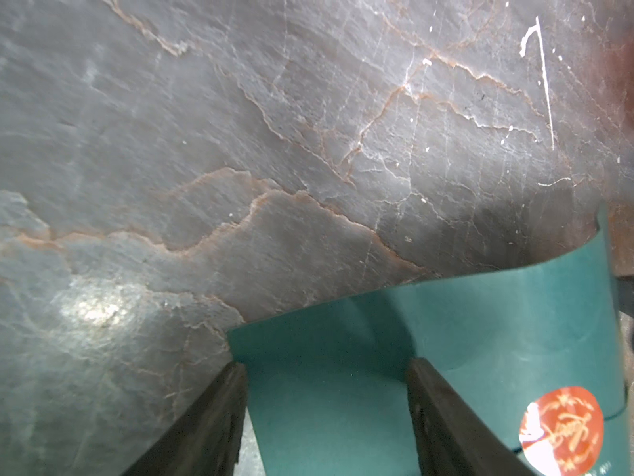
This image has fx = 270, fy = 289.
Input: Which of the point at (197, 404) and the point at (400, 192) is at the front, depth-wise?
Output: the point at (197, 404)
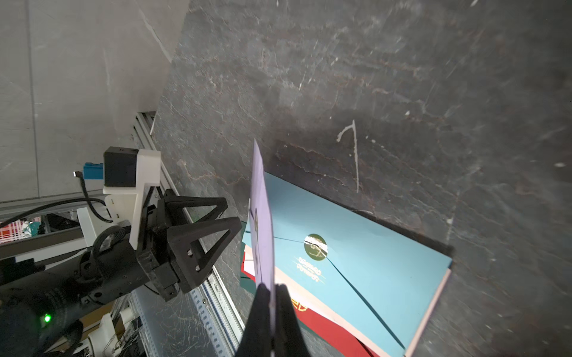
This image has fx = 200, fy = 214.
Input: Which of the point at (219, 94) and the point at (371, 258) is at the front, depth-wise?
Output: the point at (371, 258)
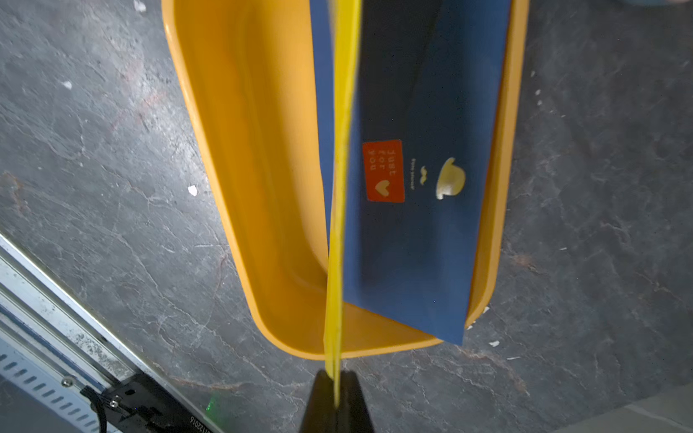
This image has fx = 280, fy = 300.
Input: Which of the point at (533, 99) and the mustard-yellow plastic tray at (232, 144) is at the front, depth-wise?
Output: the mustard-yellow plastic tray at (232, 144)
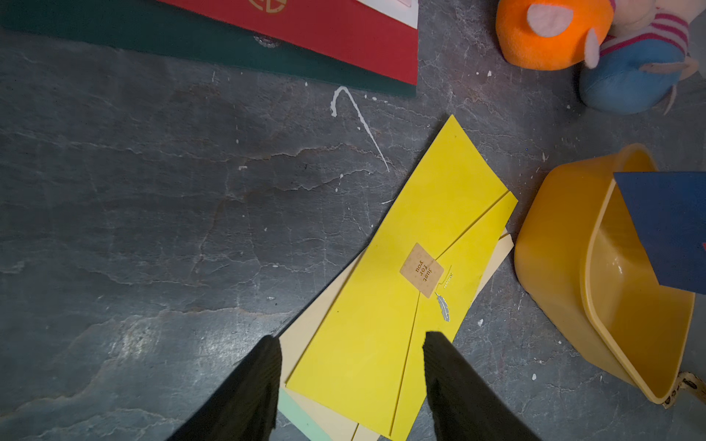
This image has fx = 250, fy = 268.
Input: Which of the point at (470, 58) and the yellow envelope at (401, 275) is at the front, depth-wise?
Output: the yellow envelope at (401, 275)
